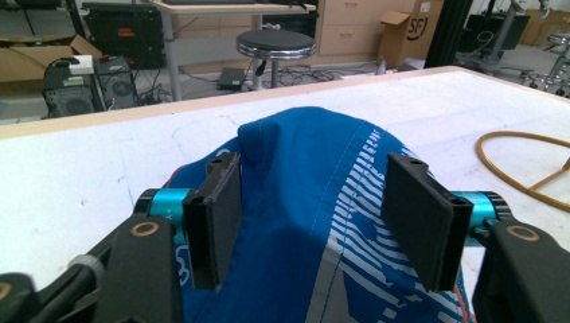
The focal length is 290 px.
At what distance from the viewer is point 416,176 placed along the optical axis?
8.1 centimetres

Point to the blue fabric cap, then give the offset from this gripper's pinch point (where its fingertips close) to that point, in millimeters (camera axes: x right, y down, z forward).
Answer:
(303, 175), offset (-3, -1, 6)

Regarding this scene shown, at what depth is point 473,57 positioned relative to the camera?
317.7 cm

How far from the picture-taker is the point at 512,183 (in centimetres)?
26.6

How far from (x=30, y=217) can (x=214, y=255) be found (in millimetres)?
208

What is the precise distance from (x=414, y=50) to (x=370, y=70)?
1.445ft

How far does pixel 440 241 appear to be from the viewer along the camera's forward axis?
7.0cm

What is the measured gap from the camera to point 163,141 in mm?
297

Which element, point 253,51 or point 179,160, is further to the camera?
point 253,51

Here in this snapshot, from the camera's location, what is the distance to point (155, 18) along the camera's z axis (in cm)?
222.5

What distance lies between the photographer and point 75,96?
1163mm

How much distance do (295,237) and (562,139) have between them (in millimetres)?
446

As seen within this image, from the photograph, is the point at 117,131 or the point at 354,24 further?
the point at 354,24

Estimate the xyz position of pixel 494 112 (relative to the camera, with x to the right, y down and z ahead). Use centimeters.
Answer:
(31.5, -7.2, 43.2)

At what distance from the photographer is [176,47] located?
1589mm

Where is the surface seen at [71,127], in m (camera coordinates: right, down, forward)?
(-0.247, -0.039, 0.337)

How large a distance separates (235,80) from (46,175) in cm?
207.8

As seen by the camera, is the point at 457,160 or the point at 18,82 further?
the point at 18,82
